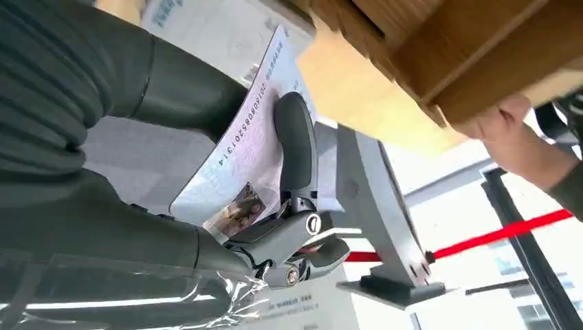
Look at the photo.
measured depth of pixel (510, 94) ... 19 centimeters
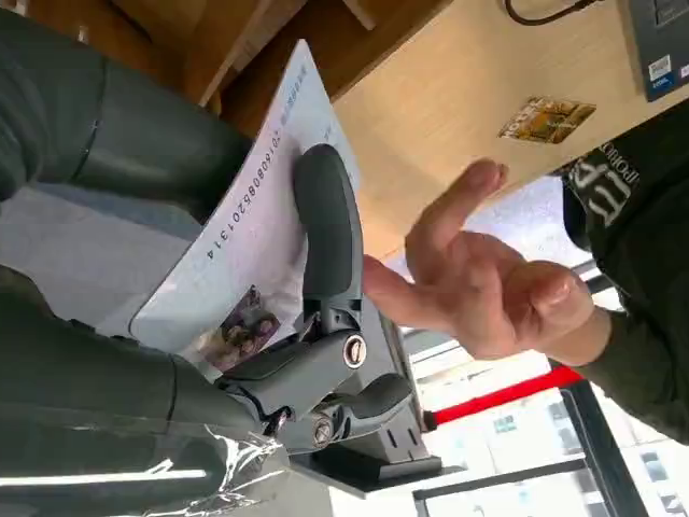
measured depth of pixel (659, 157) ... 65 centimeters
